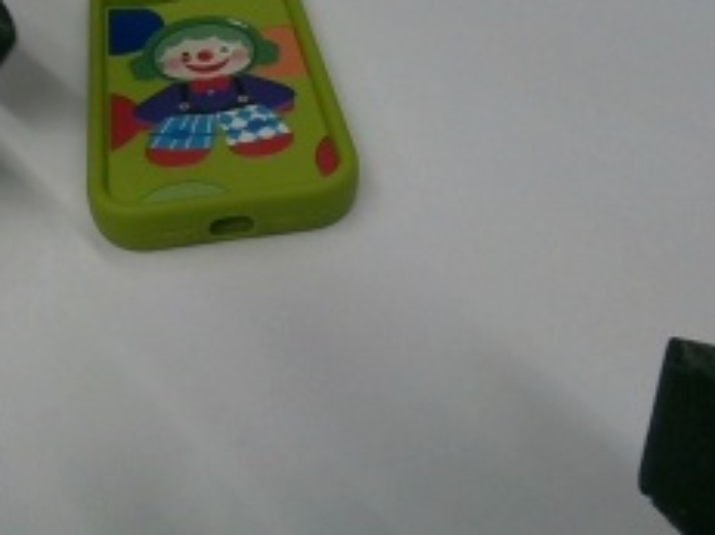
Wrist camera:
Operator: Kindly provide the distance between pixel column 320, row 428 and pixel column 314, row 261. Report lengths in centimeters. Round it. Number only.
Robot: 5
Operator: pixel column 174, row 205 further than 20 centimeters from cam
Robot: No
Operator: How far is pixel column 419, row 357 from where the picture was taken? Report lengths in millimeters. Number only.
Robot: 165
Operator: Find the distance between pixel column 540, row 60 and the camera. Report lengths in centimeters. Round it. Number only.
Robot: 25
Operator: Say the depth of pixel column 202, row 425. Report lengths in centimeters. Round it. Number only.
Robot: 15
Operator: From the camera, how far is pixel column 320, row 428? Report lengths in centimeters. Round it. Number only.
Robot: 15
